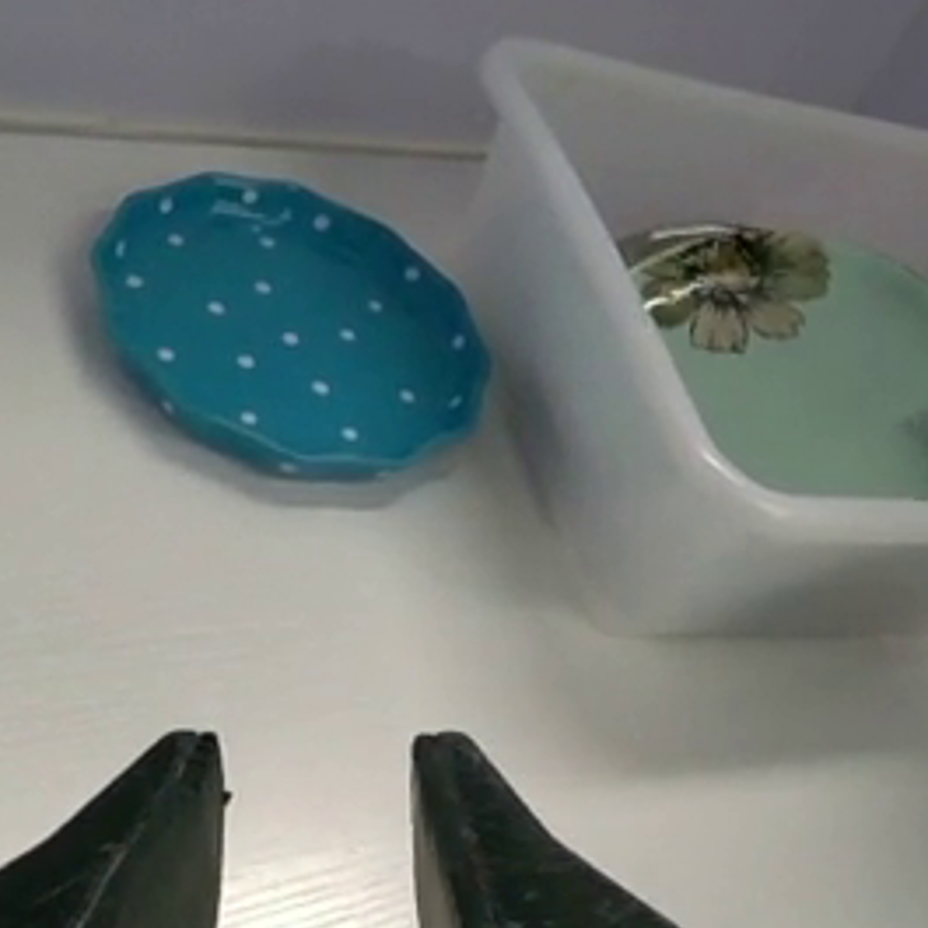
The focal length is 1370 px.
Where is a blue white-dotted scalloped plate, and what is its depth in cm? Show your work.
Pixel: (295, 337)
Edge pixels: (102, 238), (475, 425)
Size in pixels = √((475 − 102)² + (425 − 238)²) = 417 px
Real size ≈ 19.6 cm
Distance from the camera = focal length × real size / size in pixels = 1370 × 19.6 / 417 = 64.4 cm
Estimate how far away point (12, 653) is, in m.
0.500
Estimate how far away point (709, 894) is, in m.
0.552
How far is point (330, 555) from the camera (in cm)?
59.2
